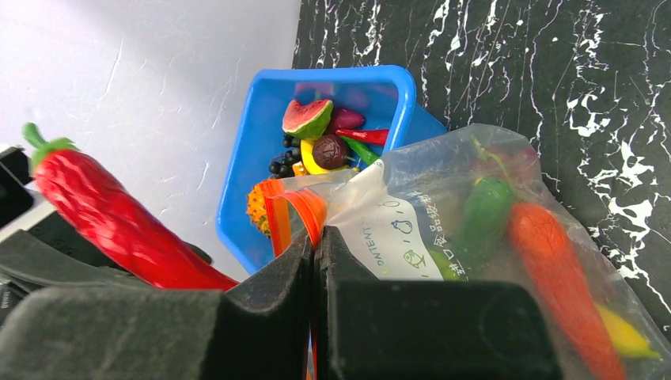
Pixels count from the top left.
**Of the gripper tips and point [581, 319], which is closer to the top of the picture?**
the gripper tips

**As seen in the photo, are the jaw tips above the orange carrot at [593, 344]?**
yes

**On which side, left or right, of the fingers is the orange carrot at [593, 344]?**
right

